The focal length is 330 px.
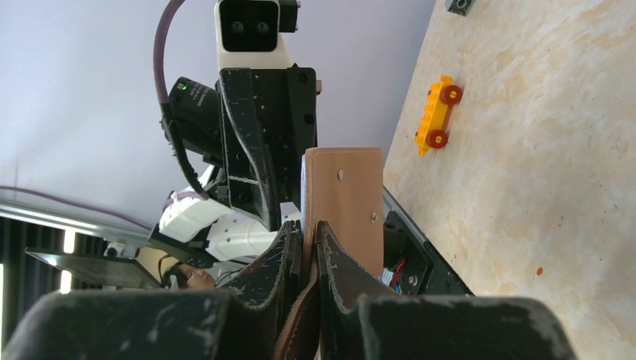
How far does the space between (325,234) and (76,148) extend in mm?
860

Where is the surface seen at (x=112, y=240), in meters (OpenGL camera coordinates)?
(-0.515, -0.146, -0.805)

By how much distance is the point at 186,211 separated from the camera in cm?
45.3

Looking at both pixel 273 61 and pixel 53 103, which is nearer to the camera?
pixel 273 61

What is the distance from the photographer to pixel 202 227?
48.7cm

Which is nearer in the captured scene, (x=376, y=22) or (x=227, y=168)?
(x=227, y=168)

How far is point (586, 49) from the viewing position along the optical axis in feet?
0.85

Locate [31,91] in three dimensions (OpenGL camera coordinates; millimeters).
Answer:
(-641, 202, -715)

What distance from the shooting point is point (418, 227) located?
49.3 centimetres

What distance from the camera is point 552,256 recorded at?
24.7 cm

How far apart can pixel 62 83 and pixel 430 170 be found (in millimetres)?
799

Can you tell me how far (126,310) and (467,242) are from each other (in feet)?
1.25

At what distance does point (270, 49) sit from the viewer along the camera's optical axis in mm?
248

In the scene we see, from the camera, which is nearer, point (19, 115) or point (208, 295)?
point (208, 295)

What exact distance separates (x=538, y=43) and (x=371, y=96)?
0.45 meters

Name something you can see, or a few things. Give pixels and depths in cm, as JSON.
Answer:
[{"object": "yellow toy car", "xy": [437, 112], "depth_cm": 46.4}]

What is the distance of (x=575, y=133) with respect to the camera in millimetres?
252

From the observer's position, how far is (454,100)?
1.483 ft
